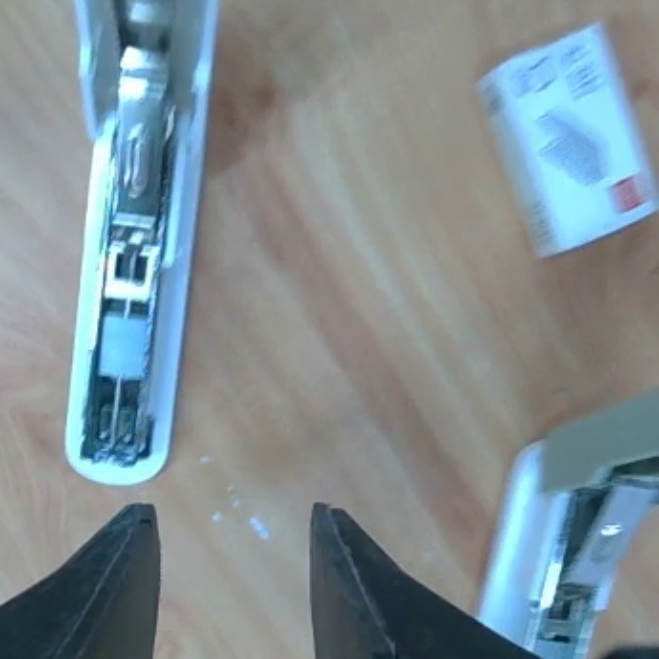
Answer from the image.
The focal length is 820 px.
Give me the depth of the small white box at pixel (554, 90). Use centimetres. Roughly 22 centimetres from the viewpoint.
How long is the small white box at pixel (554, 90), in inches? It comes to about 2 inches.
